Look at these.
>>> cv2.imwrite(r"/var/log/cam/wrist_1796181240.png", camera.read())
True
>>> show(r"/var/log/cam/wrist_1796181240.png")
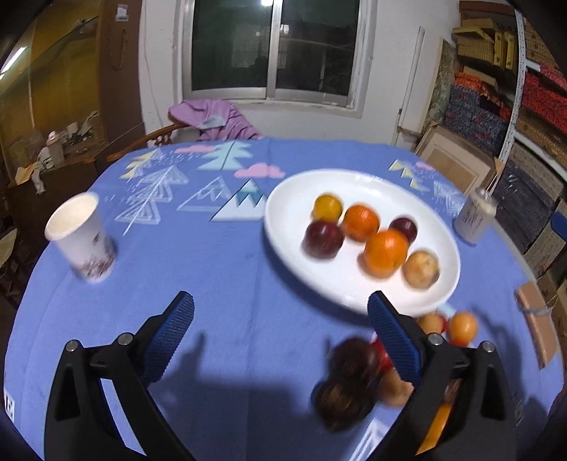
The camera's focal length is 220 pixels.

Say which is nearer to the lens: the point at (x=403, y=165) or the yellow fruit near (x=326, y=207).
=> the yellow fruit near (x=326, y=207)
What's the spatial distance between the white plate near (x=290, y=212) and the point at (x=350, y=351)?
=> 7.2 inches
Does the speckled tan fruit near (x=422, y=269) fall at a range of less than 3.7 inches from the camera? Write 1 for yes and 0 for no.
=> 0
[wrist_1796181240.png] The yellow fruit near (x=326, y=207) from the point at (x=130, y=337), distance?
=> 9.1 inches
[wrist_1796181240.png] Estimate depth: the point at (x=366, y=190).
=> 13.0 inches
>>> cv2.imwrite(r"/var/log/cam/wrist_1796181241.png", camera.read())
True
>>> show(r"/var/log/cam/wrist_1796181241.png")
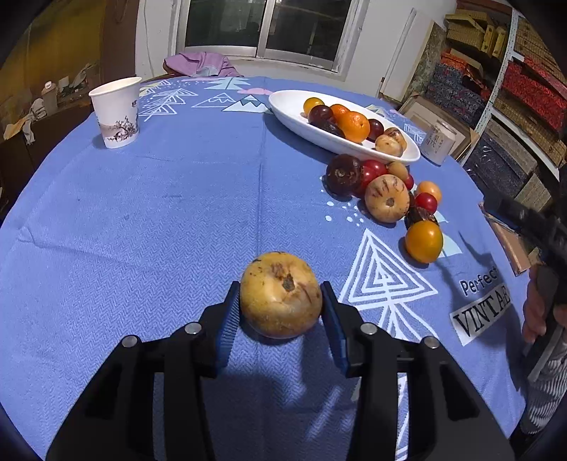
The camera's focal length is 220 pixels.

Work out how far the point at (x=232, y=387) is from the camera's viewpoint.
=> 3.6 inches
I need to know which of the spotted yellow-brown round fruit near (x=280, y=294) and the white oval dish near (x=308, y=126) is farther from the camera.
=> the white oval dish
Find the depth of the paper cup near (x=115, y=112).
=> 6.8 inches
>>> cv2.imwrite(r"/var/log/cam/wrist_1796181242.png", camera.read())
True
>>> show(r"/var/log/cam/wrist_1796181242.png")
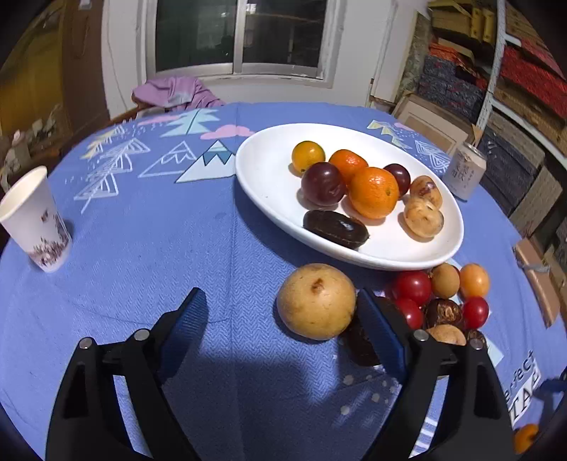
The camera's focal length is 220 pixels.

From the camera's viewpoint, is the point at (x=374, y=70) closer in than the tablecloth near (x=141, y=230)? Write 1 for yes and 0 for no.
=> 0
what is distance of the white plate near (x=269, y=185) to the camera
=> 8.3 inches
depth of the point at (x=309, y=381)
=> 4.2 inches
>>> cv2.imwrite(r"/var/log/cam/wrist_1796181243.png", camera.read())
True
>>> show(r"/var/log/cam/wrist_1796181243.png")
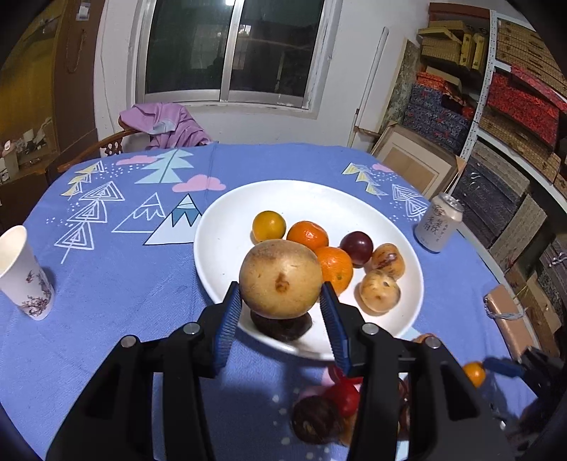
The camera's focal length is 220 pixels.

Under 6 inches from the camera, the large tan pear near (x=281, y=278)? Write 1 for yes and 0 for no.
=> 1
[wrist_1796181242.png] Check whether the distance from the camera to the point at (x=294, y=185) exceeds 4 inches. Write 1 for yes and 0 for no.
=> 1
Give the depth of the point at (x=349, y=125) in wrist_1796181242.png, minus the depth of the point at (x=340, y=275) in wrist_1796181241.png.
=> 9.9 inches
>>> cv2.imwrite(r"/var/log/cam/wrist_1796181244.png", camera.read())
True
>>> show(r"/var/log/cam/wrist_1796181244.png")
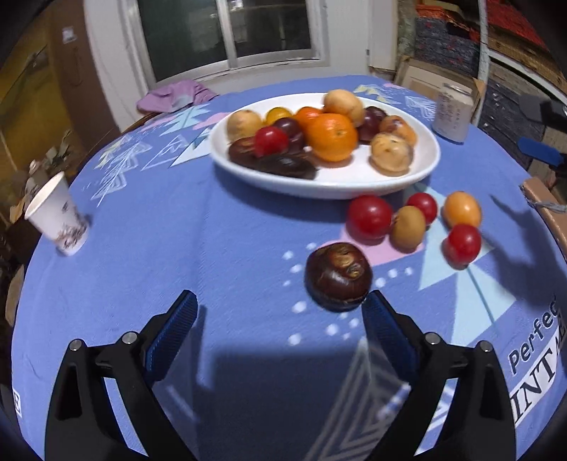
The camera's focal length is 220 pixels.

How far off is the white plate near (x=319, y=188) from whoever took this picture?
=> 5.3 inches
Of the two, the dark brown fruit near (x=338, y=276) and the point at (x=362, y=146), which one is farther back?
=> the point at (x=362, y=146)
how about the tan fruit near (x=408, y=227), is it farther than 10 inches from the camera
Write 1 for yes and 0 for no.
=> 0
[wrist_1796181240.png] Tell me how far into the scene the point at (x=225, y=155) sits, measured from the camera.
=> 16.5 inches
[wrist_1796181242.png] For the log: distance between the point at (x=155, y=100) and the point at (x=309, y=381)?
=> 42.6 inches
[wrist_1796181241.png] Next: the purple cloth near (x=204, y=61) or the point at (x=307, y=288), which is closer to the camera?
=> the point at (x=307, y=288)
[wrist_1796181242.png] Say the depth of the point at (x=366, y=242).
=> 6.8 inches
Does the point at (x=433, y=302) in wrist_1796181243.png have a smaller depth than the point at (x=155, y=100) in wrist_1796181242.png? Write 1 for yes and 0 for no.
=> 1
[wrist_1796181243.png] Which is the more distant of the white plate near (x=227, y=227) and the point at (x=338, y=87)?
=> the point at (x=338, y=87)
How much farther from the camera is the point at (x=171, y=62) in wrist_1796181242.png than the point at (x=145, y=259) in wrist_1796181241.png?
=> 29.6 inches
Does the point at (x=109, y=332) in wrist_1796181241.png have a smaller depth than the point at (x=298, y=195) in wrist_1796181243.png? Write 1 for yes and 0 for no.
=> 1
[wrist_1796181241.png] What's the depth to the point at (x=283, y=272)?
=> 4.0 inches
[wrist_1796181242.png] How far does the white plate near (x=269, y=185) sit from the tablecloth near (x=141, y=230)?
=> 5.1 inches
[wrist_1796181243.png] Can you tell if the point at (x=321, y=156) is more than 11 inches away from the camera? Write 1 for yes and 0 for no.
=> 1
